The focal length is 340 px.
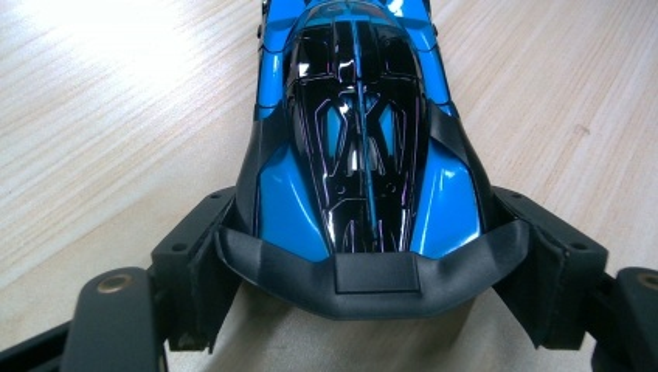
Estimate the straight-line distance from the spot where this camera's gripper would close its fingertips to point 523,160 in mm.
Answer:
64

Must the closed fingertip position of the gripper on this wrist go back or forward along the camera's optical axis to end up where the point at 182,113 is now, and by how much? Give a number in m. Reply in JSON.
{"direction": "forward", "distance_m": 0.021}

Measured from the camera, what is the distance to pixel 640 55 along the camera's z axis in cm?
15.2

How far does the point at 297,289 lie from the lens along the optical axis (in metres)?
0.062

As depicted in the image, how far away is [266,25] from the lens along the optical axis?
11.2 centimetres

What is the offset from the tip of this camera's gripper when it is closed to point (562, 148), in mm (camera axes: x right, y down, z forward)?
(78, -21, 13)

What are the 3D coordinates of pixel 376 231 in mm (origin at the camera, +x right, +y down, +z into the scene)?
(11, 10, 74)

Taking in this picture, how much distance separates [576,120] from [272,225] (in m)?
0.130

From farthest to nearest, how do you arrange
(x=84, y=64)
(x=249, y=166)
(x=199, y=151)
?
(x=84, y=64), (x=199, y=151), (x=249, y=166)

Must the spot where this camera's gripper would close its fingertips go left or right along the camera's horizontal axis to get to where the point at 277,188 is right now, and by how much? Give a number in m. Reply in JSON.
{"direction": "left", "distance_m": 0.023}

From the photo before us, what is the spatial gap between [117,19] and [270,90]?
0.420ft

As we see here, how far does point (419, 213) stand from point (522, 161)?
69 mm

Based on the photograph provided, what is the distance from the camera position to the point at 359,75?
87mm

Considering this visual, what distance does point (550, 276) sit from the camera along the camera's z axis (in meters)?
0.065

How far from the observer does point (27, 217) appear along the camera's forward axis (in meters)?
0.110

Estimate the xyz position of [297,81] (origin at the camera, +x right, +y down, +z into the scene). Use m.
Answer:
(-0.008, -0.027, 0.089)

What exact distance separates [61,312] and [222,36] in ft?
0.419

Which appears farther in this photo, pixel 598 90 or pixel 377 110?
pixel 598 90

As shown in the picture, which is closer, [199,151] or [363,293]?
[363,293]

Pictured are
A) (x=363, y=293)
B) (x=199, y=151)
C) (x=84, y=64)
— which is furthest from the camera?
(x=84, y=64)

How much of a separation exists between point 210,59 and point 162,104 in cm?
3.1

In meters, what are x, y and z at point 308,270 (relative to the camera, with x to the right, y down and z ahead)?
(-0.004, 0.016, 0.063)

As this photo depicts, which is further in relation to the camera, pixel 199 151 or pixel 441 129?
pixel 199 151

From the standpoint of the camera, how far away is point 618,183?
0.385 feet

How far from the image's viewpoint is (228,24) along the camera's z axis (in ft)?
0.539

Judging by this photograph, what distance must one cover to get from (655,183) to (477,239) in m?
0.099

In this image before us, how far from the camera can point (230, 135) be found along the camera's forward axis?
128 millimetres
